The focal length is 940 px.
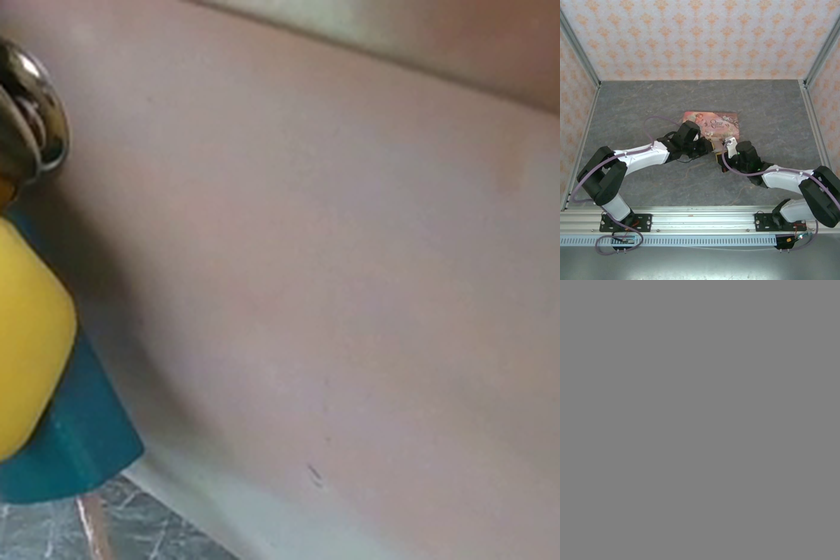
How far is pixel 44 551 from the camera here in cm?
17.0

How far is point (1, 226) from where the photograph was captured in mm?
72

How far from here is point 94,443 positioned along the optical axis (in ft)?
0.290

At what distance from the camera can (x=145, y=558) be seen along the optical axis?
165mm

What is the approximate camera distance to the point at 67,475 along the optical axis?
0.087 m

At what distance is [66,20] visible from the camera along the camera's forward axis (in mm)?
68
